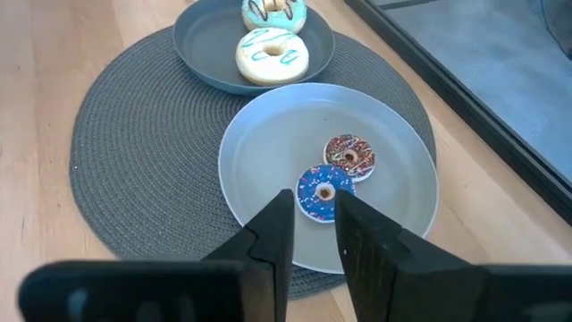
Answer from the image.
- the light grey plate at <392, 153> offset from fingertips along pointing direction: 0.179 m
- the light grey plate at <392, 153> left/right from fingers: Right 0.096 m
